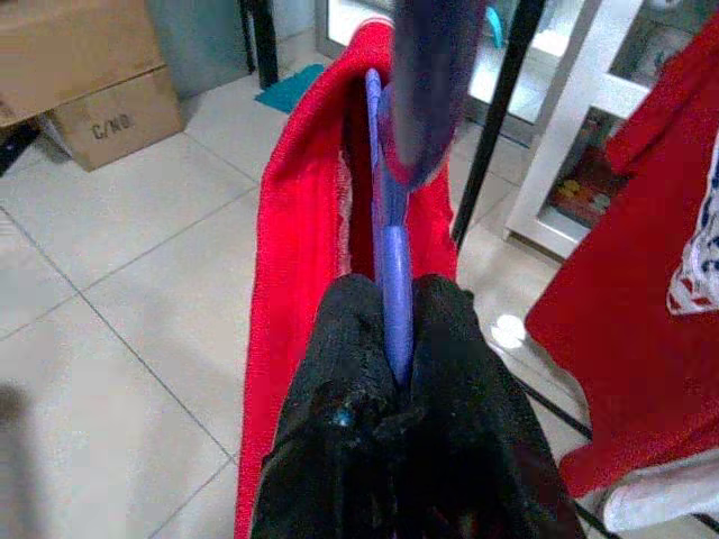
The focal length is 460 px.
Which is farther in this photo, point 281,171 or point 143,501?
point 143,501

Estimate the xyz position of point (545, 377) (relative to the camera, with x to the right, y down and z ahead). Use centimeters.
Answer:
(39.0, 24.2, 95.2)

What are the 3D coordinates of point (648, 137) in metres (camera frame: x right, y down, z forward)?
(0.329, -0.144, 0.514)

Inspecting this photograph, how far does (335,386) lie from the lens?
6.1 centimetres

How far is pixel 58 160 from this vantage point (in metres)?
1.32

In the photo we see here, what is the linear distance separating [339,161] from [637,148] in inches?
20.58

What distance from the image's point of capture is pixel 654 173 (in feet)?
1.69

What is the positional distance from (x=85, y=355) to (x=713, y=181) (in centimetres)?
107.8

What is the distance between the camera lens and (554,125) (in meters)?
0.95

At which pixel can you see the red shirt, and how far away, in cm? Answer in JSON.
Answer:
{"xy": [298, 236], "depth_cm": 13.9}

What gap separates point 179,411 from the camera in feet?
2.86

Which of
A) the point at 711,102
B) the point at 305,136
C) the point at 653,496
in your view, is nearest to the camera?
the point at 305,136

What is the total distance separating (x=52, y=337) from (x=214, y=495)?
50.1 cm

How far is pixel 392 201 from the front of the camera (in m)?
0.07

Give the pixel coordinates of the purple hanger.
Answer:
[394,293]

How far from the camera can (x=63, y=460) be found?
0.81 m

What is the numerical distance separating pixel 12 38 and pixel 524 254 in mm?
1309

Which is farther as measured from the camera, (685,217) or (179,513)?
(179,513)

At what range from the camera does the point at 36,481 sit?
31.14 inches
